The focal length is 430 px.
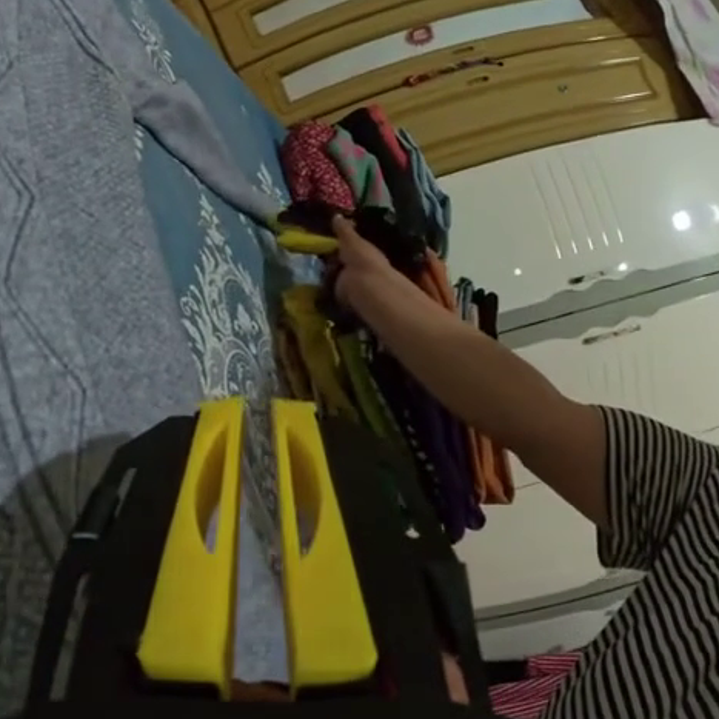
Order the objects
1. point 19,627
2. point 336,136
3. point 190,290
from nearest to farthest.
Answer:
point 19,627 → point 190,290 → point 336,136

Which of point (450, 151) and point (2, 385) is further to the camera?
point (450, 151)

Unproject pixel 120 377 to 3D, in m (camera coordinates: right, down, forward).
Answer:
(-0.181, 0.011, 0.296)

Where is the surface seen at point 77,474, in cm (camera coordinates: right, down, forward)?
(-17.4, 7.0, 22.4)

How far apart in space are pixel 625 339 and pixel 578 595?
4.308ft

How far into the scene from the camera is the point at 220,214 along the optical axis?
66.2 centimetres

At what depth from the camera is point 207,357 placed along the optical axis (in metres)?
0.469

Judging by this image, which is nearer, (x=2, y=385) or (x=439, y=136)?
(x=2, y=385)

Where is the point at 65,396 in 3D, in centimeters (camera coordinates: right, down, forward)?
(-18.7, 2.0, 23.4)

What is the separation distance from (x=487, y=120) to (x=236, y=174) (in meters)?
1.536

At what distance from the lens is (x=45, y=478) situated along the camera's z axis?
0.651ft

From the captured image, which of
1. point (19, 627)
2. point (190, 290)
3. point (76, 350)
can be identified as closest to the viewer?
point (19, 627)

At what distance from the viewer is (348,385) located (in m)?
0.763

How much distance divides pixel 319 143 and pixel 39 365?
48.71 inches

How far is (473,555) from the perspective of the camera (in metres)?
1.988

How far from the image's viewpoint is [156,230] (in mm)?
436

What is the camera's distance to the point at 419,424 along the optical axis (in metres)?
0.748

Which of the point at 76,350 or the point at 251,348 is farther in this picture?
the point at 251,348

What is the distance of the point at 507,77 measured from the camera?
179.2 centimetres

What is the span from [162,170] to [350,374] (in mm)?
445

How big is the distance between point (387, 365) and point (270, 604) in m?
0.449

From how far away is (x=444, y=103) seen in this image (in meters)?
1.844

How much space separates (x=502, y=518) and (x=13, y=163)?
7.068 feet
